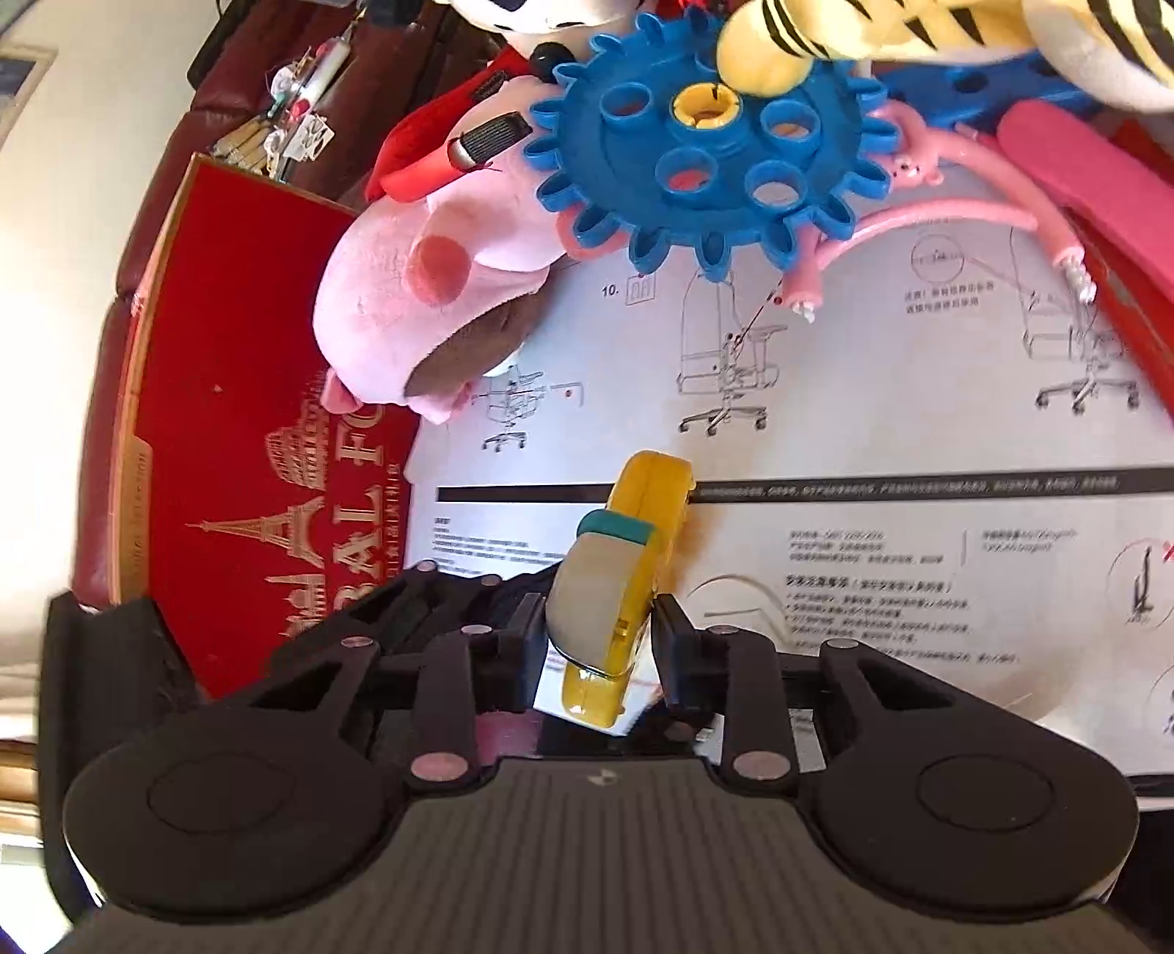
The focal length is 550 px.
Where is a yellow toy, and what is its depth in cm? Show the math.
Pixel: (613, 568)
Endpoints: (561, 566), (652, 597)
Apparent size = √((652 − 561)² + (597 − 566)²) = 96 px
Physical size ≈ 2.4 cm
Distance = focal length × physical size ÷ apparent size = 550 × 2.4 ÷ 96 = 13.8 cm
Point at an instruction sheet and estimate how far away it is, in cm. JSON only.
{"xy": [935, 472], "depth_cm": 18.2}
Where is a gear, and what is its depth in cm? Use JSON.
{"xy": [662, 153], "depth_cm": 17.2}
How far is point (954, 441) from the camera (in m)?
0.178
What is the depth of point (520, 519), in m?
0.323
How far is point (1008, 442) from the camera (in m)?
0.163
